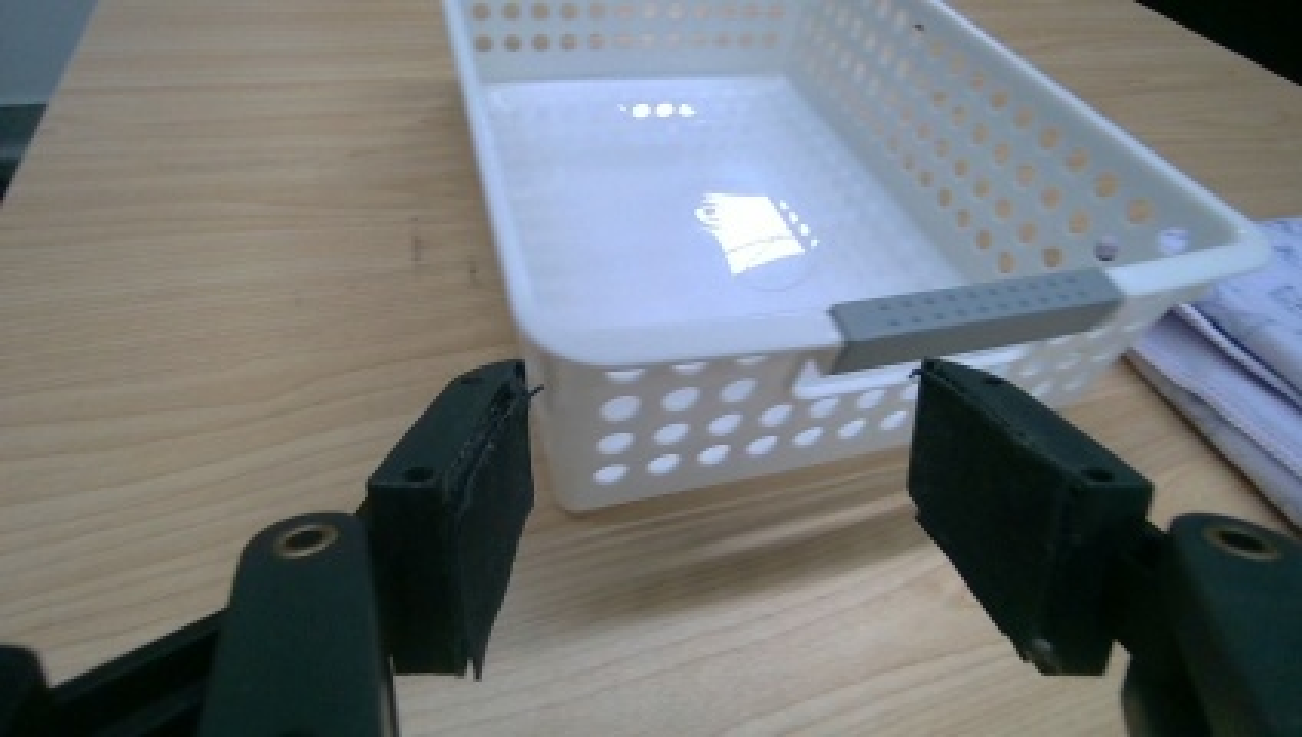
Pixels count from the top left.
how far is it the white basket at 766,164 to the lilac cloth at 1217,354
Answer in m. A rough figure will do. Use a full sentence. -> As the crow flies, the white basket at 766,164 to the lilac cloth at 1217,354 is 0.20 m.
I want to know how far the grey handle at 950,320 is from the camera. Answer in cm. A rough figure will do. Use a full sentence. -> From the lens, the grey handle at 950,320 is about 15 cm away.
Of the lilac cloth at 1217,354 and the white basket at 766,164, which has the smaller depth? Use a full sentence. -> Between the lilac cloth at 1217,354 and the white basket at 766,164, the lens is nearest to the lilac cloth.
